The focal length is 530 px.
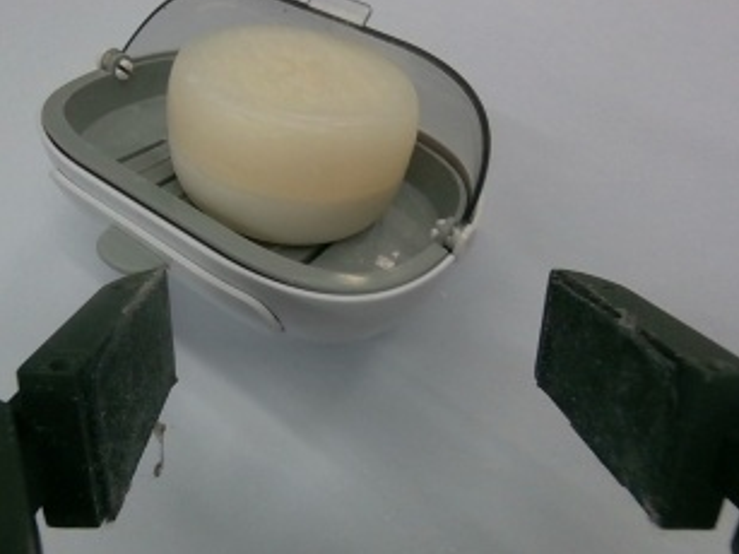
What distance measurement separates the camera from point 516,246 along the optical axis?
0.587ft

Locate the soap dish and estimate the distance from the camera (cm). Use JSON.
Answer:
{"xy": [203, 258], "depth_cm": 12.9}

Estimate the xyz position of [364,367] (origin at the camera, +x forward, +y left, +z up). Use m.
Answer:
(0.166, 0.002, -0.028)

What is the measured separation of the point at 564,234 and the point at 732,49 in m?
0.10

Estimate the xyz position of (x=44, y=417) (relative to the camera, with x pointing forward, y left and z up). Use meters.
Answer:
(0.060, 0.040, -0.017)

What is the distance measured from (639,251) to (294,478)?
0.13 meters

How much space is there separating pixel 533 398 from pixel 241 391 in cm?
8.9

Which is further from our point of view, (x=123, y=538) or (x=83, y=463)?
(x=123, y=538)

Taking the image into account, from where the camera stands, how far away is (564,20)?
0.709 ft

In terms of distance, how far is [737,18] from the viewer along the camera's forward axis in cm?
21.1

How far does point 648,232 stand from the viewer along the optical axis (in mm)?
178

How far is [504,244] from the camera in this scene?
0.18 m

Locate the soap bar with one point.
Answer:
(292,131)

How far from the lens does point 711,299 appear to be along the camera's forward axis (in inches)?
6.61

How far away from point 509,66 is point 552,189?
5.7cm

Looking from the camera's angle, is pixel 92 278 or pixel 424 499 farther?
pixel 92 278

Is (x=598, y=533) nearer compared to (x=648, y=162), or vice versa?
(x=598, y=533)

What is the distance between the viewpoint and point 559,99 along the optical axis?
7.92 inches

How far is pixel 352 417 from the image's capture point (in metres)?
0.16
